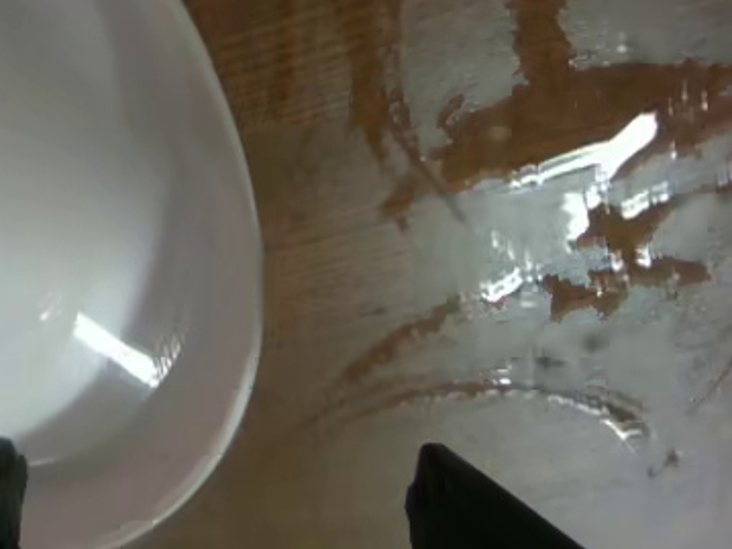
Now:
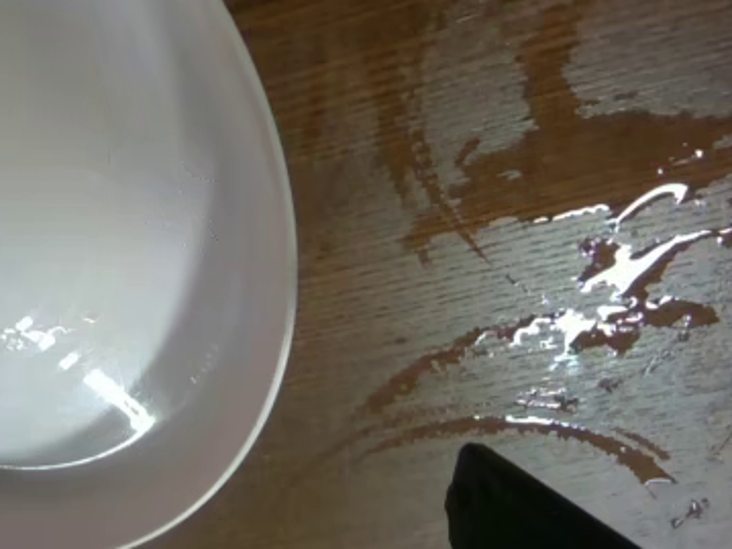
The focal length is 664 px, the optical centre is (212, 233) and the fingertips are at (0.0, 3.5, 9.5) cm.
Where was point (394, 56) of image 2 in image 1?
[370, 5]
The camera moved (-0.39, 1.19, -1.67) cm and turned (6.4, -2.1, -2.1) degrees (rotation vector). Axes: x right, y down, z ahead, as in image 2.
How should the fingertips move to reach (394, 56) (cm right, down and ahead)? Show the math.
In image 1: (370, 5)
Lens distortion: small
Corrected for the turn = (370, 5) rotated by (-6.4, 2.1, 2.1) degrees = (397, 90)
Disparity in y = 90 - 56 = 34 px
Pixels from centre = 90 - 233 = -143 px
Depth = (focal length · move down - pixels from centre · move ahead) / disparity = (664 · 1.19 - (-143) · (-1.67)) / 34 = (790.16 - 238.81) / 34 = 551.35 / 34 = 16.2 cm
Right of the camera = (x - centre x) · depth / focal length = (394 - 212) · 16.2 / 664 = 4.4 cm
Down from the camera = (y - centre y) · depth / focal length = (56 - 233) · 16.2 / 664 = -4.3 cm
From the fingertips = (right, down, depth) - fingertips = (4.4, -4.3, 16.2) - (0.0, 3.5, 9.5) = (4.4, -7.8, 6.7) cm
Would the fingertips close on that exact spot? no
